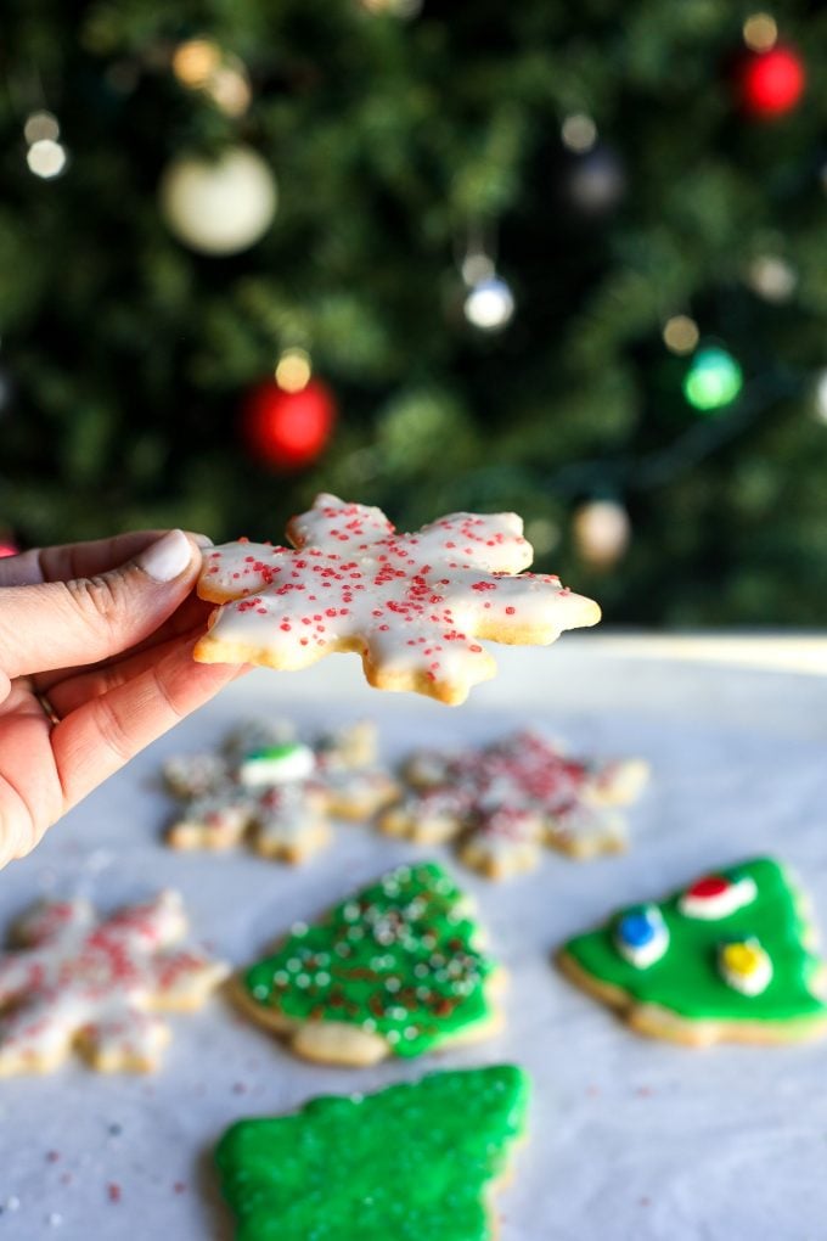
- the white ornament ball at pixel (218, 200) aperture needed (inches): 2.5
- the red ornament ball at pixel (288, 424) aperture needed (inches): 2.1
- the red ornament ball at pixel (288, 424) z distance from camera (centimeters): 115.1
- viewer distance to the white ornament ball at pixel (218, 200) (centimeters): 107.3
